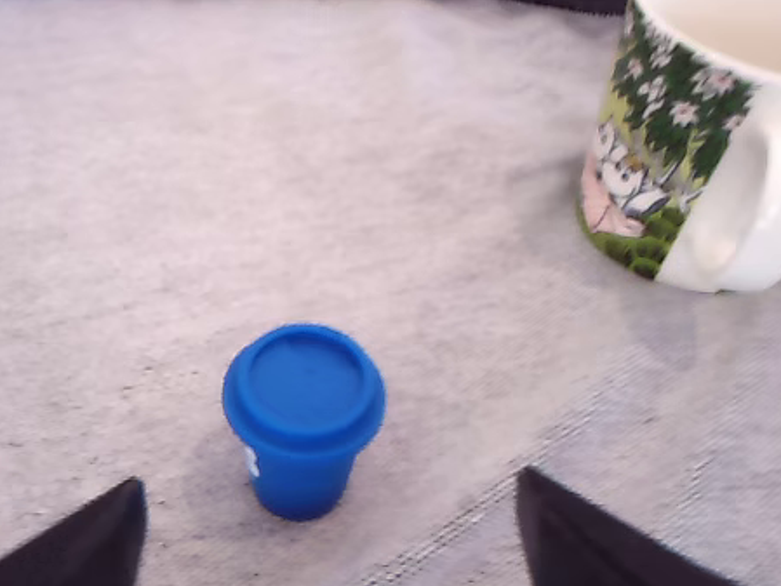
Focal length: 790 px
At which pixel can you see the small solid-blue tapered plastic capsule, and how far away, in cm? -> (305, 419), 17 cm
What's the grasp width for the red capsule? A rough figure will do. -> no red capsule visible
